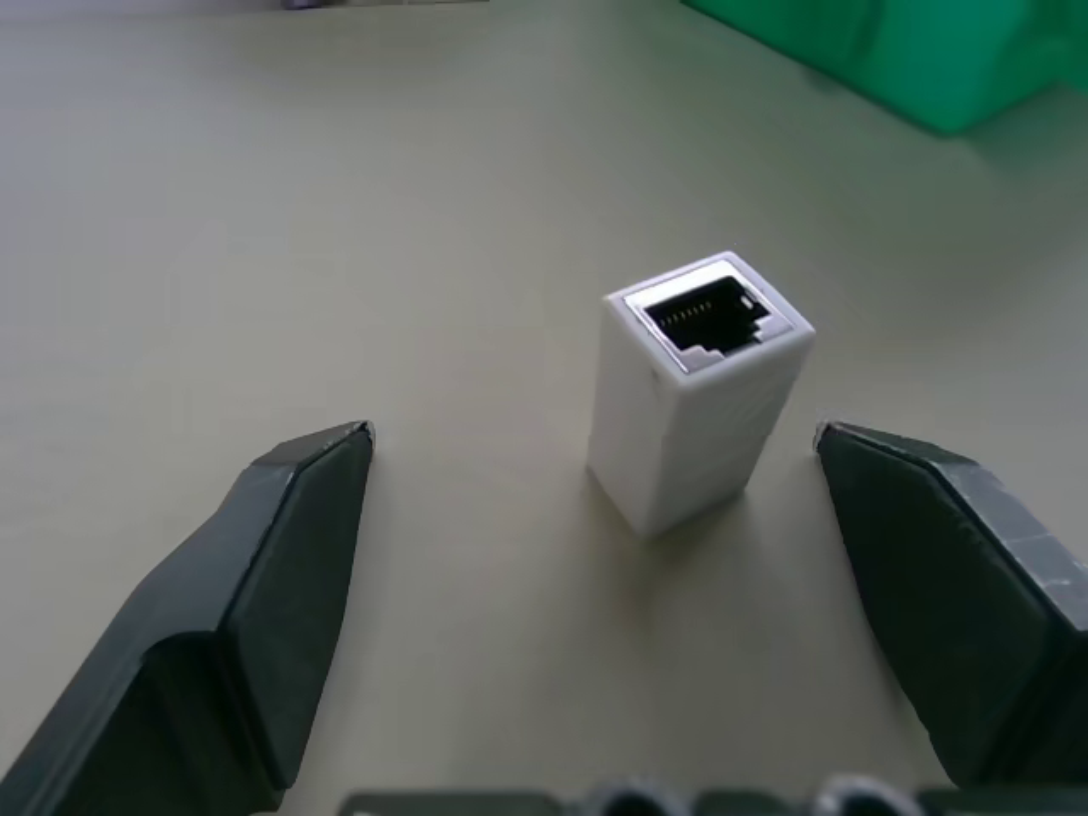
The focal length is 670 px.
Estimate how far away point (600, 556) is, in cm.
9.7
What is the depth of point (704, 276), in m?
0.09
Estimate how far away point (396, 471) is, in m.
0.10
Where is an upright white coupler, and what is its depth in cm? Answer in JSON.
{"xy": [697, 393], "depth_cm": 7.6}
